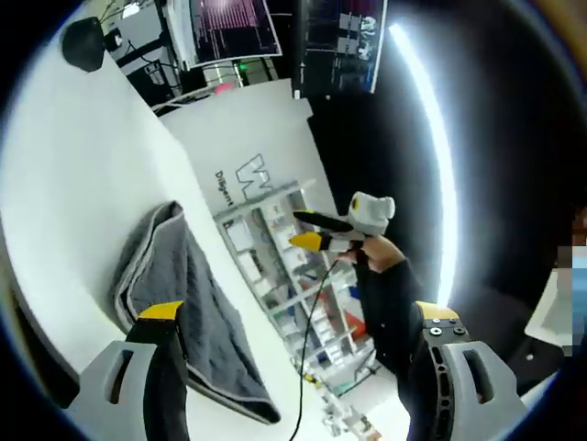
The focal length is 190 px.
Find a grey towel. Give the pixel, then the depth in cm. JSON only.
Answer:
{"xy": [188, 303], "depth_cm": 21.1}

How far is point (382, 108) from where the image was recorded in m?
2.04

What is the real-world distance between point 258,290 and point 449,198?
2.81 meters

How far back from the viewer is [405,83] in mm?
1587

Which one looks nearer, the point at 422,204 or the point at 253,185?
the point at 422,204

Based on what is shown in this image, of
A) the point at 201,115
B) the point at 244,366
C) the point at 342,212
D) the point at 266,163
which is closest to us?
the point at 244,366

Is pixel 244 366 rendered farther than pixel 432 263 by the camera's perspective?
No

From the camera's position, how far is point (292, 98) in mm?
2732

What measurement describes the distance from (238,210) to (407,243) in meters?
2.48

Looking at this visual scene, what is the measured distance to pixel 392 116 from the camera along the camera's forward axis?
78.37 inches

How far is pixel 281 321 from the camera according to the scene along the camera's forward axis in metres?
3.11

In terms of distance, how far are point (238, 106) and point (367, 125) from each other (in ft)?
6.17

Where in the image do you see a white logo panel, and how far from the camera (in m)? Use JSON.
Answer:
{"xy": [248, 170], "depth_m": 2.792}

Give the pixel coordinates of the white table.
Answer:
(64, 184)

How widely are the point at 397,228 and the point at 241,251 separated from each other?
2333 millimetres

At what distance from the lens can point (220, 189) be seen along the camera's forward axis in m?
2.68

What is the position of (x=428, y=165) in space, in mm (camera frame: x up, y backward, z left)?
(646, -1874, -1581)

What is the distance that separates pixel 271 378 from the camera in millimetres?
392

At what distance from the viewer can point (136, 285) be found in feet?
0.41

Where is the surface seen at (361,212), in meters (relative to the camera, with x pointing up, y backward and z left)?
(0.013, -0.334, -0.116)
